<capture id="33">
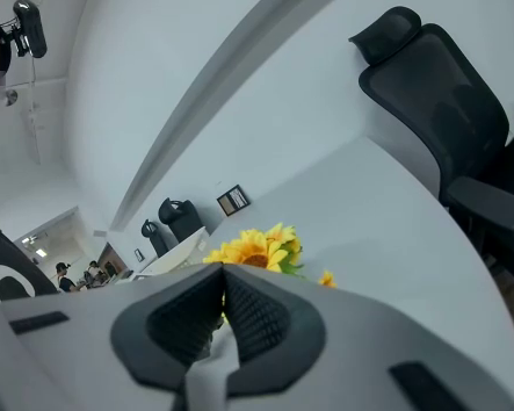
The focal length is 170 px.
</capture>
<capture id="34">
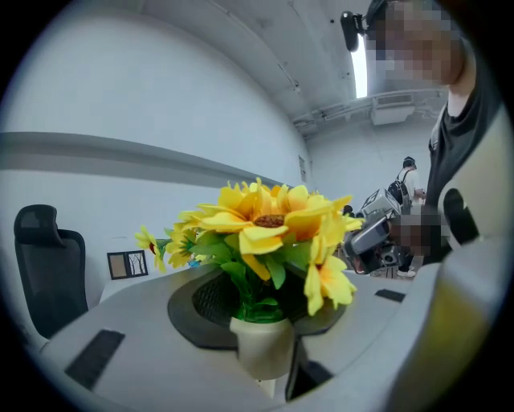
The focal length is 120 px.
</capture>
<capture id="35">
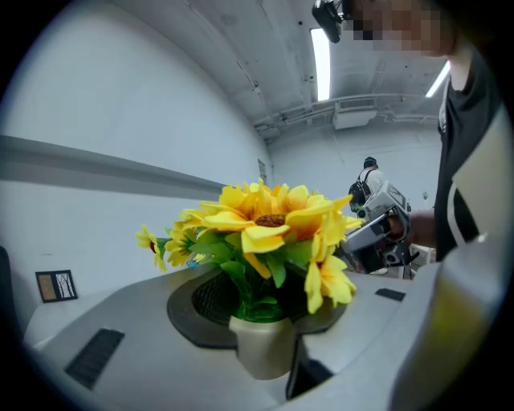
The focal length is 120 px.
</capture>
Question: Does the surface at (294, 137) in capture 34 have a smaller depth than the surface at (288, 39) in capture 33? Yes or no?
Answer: no

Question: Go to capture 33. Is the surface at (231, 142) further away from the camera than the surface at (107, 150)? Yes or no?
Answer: no

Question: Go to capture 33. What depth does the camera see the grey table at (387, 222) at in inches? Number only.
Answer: 11.2

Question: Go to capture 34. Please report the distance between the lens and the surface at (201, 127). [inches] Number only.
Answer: 27.7

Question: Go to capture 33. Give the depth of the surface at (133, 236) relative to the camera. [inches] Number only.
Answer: 84.1

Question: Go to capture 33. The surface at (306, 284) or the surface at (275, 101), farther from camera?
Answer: surface at (275, 101)

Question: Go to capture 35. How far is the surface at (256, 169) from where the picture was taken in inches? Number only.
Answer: 80.4

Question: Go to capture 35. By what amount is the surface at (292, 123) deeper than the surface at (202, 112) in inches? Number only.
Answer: 59.5

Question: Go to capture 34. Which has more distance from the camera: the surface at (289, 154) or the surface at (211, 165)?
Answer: surface at (289, 154)

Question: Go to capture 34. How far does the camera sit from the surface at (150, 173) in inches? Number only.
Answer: 22.8

